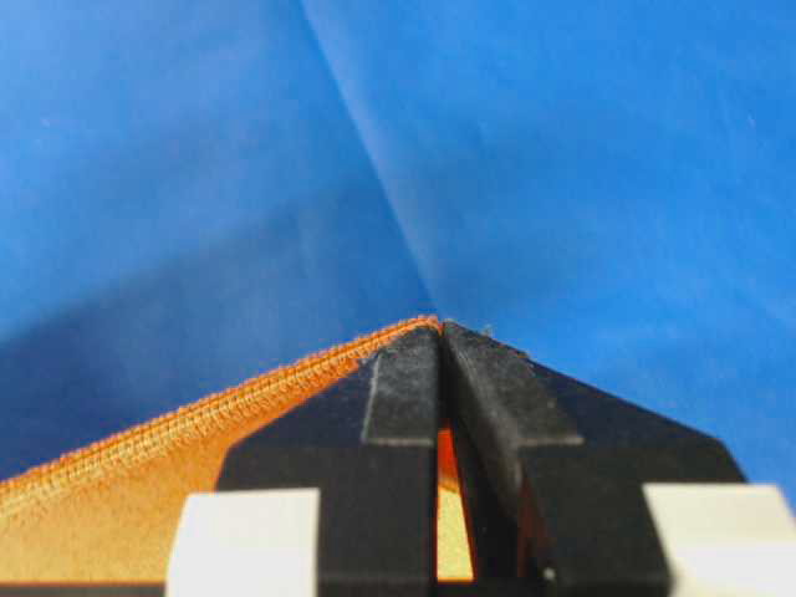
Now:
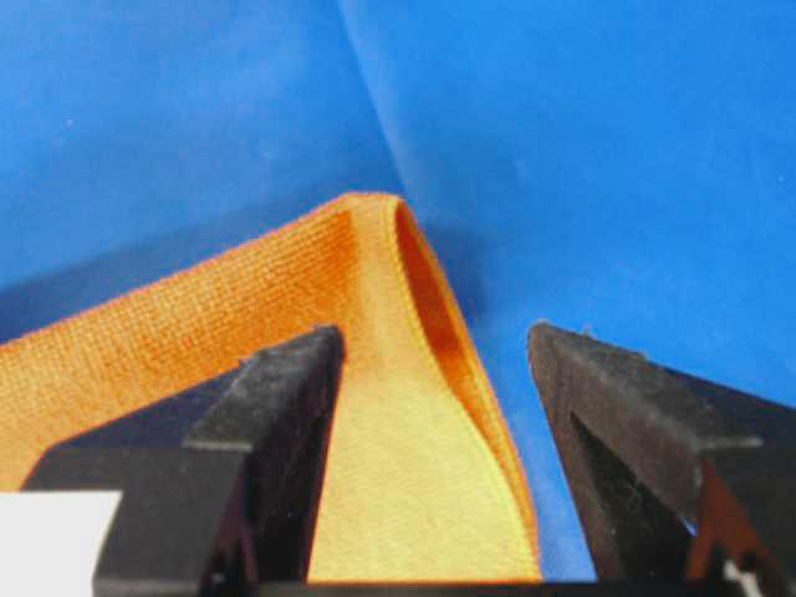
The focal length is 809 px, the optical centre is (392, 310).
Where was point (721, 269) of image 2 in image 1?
[646, 198]
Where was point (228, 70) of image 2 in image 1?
[138, 49]
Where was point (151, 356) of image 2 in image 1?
moved
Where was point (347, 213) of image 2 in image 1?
moved
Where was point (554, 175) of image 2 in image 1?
[470, 121]
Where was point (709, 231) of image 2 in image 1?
[631, 162]
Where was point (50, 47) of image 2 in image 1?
out of view
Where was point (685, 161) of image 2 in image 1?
[602, 94]
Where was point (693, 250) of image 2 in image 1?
[616, 182]
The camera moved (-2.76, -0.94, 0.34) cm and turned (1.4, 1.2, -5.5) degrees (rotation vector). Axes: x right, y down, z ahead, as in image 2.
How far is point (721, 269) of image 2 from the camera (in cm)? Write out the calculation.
In image 1: (646, 198)
Lens distortion: small
Without the rotation = (646, 198) rotated by (-1.4, -1.2, 5.5) degrees = (635, 242)
Shift in x = 635 - 721 = -86 px
Pixels from centre = 635 - 392 = 243 px
Depth = (focal length × move right - pixels from centre × move ahead) / shift = (809 × (-2.76) - 243 × 0.34) / (-86) = (-2232.84 - 82.62) / (-86) = -2315.46 / (-86) = 26.9 cm
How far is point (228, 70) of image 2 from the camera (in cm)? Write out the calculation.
In image 1: (138, 49)
Lens distortion: small
Without the rotation = (138, 49) rotated by (-1.4, -1.2, 5.5) degrees = (147, 45)
Shift in x = 147 - 228 = -81 px
Pixels from centre = 147 - 392 = -245 px
Depth = (focal length × move right - pixels from centre × move ahead) / shift = (809 × (-2.76) - (-245) × 0.34) / (-81) = (-2232.84 - (-83.3)) / (-81) = -2149.54 / (-81) = 26.5 cm
